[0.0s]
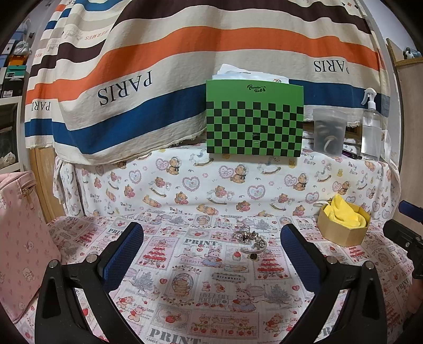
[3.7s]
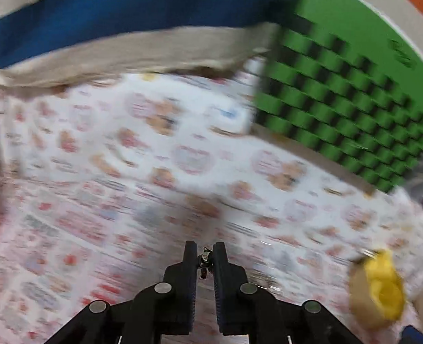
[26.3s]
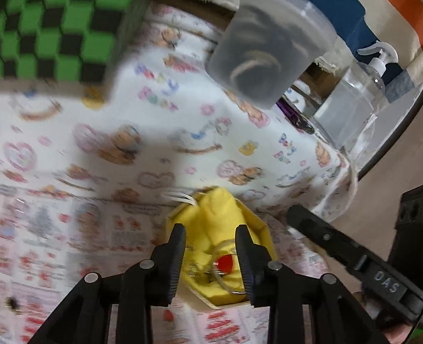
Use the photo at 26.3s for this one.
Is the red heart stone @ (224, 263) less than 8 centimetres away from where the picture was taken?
Nope.
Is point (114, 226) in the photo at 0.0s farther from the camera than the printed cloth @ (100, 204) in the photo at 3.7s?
Yep.
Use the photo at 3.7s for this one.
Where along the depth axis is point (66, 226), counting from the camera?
18.0 centimetres.
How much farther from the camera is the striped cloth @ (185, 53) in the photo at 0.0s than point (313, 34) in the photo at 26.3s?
15.0 centimetres.
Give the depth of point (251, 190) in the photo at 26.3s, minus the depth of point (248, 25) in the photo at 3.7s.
6.2 centimetres.
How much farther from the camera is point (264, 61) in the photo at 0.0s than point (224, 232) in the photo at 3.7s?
6.0 centimetres.
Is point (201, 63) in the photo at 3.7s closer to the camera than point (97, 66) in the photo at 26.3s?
Nope.
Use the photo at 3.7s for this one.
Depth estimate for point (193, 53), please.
17.8 centimetres.
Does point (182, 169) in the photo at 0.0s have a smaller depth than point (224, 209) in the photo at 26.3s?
Nope.
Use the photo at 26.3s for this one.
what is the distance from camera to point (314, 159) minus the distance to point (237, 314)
4.6 centimetres.
